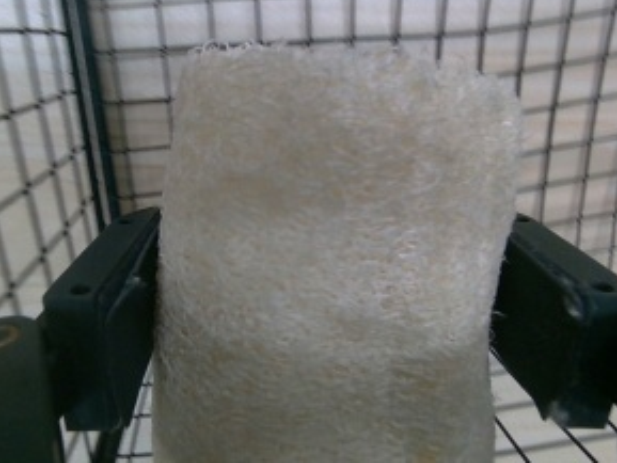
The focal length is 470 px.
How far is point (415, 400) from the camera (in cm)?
7.1
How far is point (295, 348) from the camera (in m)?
0.069
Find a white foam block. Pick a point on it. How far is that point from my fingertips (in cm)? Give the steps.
Where the fingertips would meet: pixel (313, 238), depth ~ 11.4 cm
White foam block: pixel (340, 186), depth ~ 6.7 cm
Forward = object depth - fingertip depth = 6.7 - 11.4 = -4.7 cm
Right of the fingertips ~ 0.0 cm
Down from the fingertips ~ -1.0 cm
Distance = sqrt(forward**2 + right**2 + down**2) = sqrt((-4.7)**2 + 0.0**2 + (-1.0)**2) = 4.8 cm
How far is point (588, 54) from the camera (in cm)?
13.6
